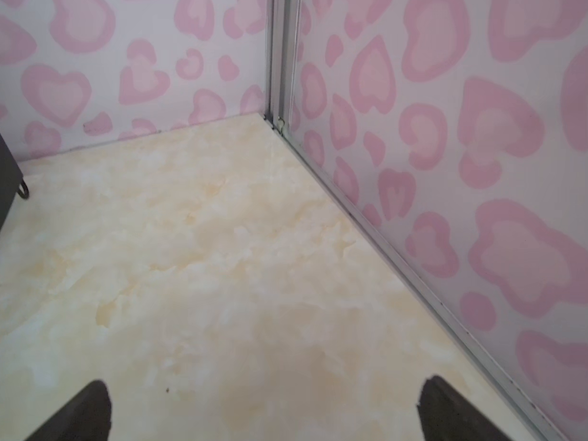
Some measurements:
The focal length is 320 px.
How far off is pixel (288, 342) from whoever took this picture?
~24.3 cm.
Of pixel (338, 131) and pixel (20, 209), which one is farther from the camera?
Pixel (338, 131).
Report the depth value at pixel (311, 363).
~23.4 cm.
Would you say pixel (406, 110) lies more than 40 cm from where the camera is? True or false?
False.
